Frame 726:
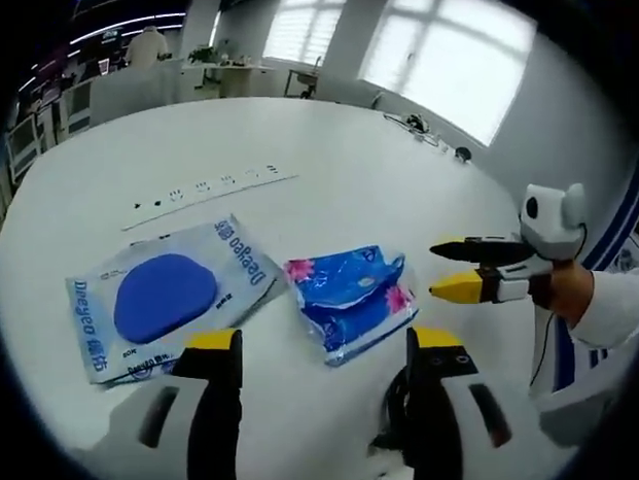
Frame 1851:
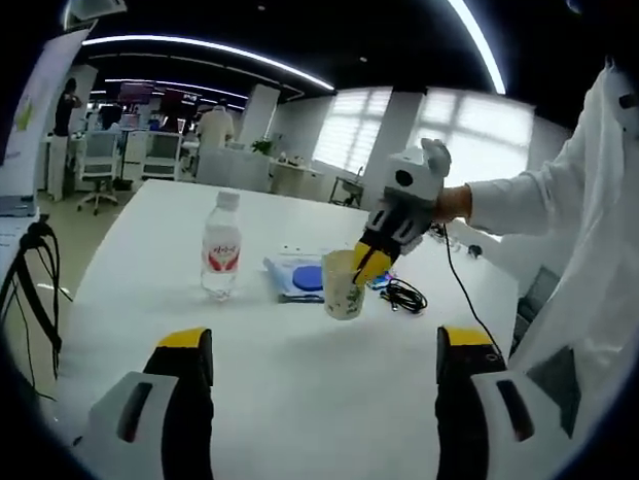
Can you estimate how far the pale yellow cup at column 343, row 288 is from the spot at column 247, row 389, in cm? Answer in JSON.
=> {"answer_cm": 17.1}
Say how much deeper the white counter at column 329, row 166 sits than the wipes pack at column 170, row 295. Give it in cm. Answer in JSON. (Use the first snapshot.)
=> {"answer_cm": 26.8}
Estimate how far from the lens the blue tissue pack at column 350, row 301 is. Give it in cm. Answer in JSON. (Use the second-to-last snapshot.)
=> {"answer_cm": 19.9}
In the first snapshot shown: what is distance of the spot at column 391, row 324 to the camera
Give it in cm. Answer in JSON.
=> {"answer_cm": 20.9}
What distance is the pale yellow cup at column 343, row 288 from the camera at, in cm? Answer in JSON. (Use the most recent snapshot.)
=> {"answer_cm": 25.5}
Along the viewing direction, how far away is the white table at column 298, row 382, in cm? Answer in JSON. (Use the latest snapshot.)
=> {"answer_cm": 23.1}
